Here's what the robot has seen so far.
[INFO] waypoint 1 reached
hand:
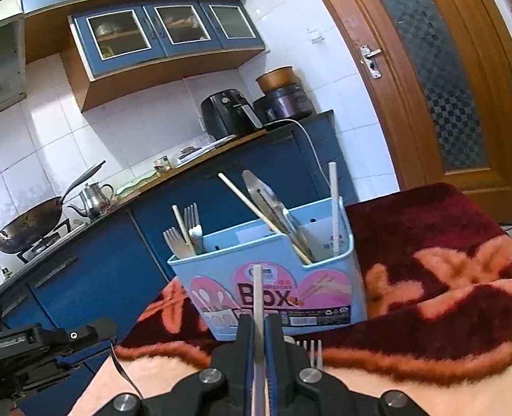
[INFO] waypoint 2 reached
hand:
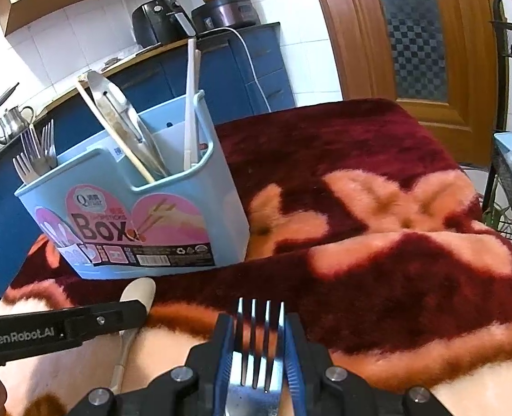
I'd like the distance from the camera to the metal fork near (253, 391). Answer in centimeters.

Measured from the camera, the metal fork near (253, 391) is 10.0 centimetres away.

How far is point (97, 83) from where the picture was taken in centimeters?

Point (97, 83) has a depth from the camera of 18.5 centimetres.

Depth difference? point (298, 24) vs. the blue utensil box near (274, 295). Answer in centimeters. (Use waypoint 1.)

Compared with the blue utensil box near (274, 295), point (298, 24) is farther from the lens by 111.4 centimetres.

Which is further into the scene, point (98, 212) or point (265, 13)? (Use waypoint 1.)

Of point (98, 212) and point (265, 13), the camera is farther from point (265, 13).

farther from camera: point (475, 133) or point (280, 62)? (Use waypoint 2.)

Of point (475, 133) and point (280, 62), the more remote from the camera is point (280, 62).

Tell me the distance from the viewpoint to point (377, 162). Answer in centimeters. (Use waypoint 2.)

Point (377, 162) is at a depth of 24.5 centimetres.

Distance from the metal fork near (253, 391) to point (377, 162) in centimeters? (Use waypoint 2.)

Going straight from point (377, 162) to the metal fork near (253, 391) covers 22.2 centimetres.

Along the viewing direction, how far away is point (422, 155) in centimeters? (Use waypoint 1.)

From the lens, point (422, 155) is about 122.0 centimetres away.

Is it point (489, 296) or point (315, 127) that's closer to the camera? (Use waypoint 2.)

Between point (489, 296) and point (315, 127), the lens is nearest to point (489, 296).

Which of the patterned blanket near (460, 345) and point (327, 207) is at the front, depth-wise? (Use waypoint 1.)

Out of the patterned blanket near (460, 345) and point (327, 207), closest to the camera is the patterned blanket near (460, 345).

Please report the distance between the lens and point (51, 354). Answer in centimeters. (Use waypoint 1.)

The range from the camera to point (51, 354) is 14.5 centimetres.

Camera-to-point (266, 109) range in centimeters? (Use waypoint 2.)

The photo places point (266, 109) at a depth of 133.9 centimetres.

